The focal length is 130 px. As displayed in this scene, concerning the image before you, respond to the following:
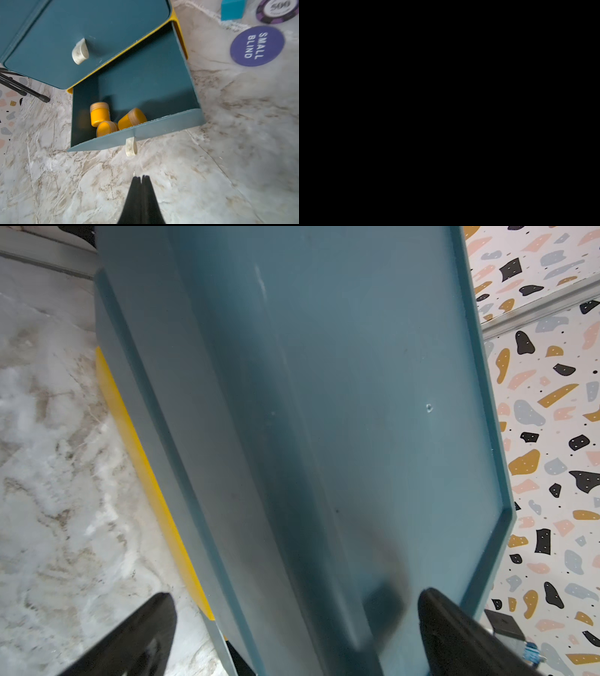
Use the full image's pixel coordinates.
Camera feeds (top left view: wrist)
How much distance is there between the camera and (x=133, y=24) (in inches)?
4.92

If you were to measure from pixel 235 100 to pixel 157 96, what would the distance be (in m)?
0.098

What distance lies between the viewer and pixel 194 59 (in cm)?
18.9

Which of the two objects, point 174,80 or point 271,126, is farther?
point 174,80

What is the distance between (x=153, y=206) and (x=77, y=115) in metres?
0.187

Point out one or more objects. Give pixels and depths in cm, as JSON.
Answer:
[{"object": "small blue block", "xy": [232, 8], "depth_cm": 16.4}, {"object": "purple poker chip", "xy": [280, 9], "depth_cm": 15.3}]

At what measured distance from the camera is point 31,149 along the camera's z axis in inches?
14.45

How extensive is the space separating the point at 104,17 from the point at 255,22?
0.180m

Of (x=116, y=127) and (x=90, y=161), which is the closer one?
(x=116, y=127)

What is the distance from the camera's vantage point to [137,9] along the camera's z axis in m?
0.113

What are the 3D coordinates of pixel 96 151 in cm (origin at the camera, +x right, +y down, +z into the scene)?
(-10.4, 7.1, 23.8)

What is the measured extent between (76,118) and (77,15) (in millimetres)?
139

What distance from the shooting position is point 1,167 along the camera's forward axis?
494mm

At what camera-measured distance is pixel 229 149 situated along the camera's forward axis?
0.477ft

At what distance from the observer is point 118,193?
7.70 inches

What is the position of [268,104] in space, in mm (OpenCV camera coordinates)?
(124, -7, 140)

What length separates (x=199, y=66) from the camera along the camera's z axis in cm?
18.3

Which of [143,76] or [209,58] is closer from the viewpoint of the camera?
[209,58]
